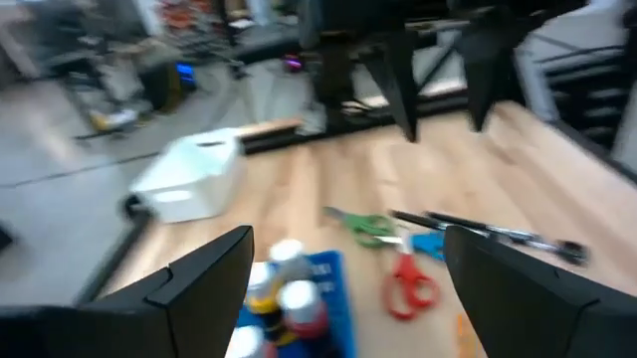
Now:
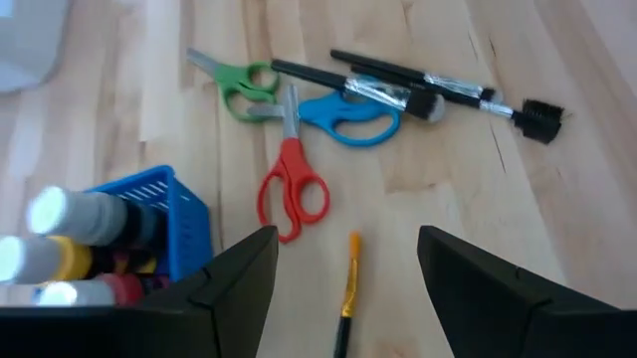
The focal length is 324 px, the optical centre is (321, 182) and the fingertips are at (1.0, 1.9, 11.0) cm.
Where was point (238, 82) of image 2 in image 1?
[362, 224]
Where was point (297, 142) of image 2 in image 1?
[410, 256]
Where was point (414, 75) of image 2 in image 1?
[481, 225]
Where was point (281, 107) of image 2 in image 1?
[396, 237]
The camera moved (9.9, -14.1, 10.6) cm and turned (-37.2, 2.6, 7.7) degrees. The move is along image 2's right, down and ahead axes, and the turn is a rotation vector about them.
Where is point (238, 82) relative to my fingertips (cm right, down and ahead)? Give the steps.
Same point in image 1: (362, 224)
Lens distortion: small
Corrected for the turn = (362, 224) rotated by (37.2, -2.6, -7.7) degrees = (342, -9)
Parallax in x = 342 − 238 = 104 px
Pixels from centre = 342 − 321 = 21 px
Depth = (focal length × move right − pixels from centre × move ahead) ÷ parallax = (324 × 9.9 − 21 × 10.6) ÷ 104 = (3207.6 − 222.6) ÷ 104 = 2985 ÷ 104 = 28.7 cm
Right of the camera = (x − centre x) × depth ÷ focal length = (238 − 321) × 28.7 ÷ 324 = -7.4 cm
Down from the camera = (y − centre y) × depth ÷ focal length = (82 − 182) × 28.7 ÷ 324 = -8.9 cm
From the fingertips = (right, down, depth) − fingertips = (-7.4, -8.9, 28.7) − (1.0, 1.9, 11.0) = (-8.4, -10.8, 17.7) cm
Is that point where the fingertips would close? no
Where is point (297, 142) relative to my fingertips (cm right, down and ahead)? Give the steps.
Same point in image 1: (410, 256)
Lens distortion: small
Corrected for the turn = (410, 256) rotated by (37.2, -2.6, -7.7) degrees = (395, 23)
Parallax in y = 23 − 142 = -119 px
Pixels from centre = 23 − 182 = -159 px
Depth = (focal length × move down − pixels from centre × move ahead) ÷ parallax = (324 × (-14.1) − (-159) × 10.6) ÷ (-119) = (-4568.4 − (-1685.4)) ÷ (-119) = -2883 ÷ (-119) = 24.2 cm
Right of the camera = (x − centre x) × depth ÷ focal length = (297 − 321) × 24.2 ÷ 324 = -1.8 cm
Down from the camera = (y − centre y) × depth ÷ focal length = (142 − 182) × 24.2 ÷ 324 = -3.0 cm
From the fingertips = (right, down, depth) − fingertips = (-1.8, -3.0, 24.2) − (1.0, 1.9, 11.0) = (-2.8, -4.9, 13.2) cm
Is that point where the fingertips would close? no
